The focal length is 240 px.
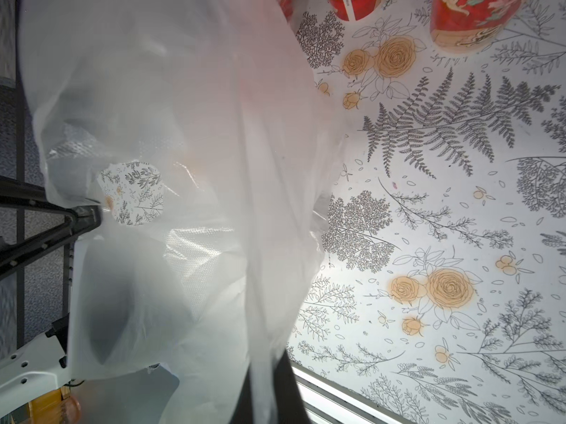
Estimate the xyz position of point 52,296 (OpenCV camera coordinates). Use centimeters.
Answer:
(-57.7, 19.6, 54.9)

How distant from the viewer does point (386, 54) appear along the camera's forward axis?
27.7 centimetres

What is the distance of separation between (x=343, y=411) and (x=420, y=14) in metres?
0.447

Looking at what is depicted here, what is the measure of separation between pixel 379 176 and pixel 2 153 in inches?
27.32

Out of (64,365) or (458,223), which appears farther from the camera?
(64,365)

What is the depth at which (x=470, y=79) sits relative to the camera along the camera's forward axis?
25.1 cm

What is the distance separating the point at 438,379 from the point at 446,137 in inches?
9.63

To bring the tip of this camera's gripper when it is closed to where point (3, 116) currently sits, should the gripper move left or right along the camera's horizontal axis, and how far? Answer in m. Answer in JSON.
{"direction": "left", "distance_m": 0.546}

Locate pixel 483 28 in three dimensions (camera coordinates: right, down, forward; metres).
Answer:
(0.159, -0.137, 0.203)

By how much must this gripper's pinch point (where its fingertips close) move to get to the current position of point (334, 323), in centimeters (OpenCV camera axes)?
(7.2, 8.4, 22.0)

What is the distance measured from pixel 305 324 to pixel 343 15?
36.5 cm

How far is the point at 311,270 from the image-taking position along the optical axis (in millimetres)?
316

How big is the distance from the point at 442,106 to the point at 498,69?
49mm

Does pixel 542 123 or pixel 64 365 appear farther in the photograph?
pixel 64 365

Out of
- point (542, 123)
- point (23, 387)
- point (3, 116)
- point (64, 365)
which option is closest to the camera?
point (542, 123)

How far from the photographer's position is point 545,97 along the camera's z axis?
23.1 centimetres

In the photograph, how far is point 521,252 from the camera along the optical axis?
24.2 centimetres

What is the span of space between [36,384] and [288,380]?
1.333 feet

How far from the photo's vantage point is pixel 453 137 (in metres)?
0.258

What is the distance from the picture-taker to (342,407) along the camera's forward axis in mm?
316

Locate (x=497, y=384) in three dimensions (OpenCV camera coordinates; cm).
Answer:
(21.5, 16.3, 25.4)

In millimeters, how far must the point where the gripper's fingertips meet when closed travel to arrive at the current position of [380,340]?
252

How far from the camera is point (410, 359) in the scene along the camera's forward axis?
283mm

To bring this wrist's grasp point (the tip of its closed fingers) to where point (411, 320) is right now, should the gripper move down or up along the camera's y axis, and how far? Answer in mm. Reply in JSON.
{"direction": "down", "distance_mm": 64}

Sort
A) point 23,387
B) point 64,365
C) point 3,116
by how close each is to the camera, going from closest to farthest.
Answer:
point 23,387, point 64,365, point 3,116

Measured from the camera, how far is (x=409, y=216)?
0.907 ft
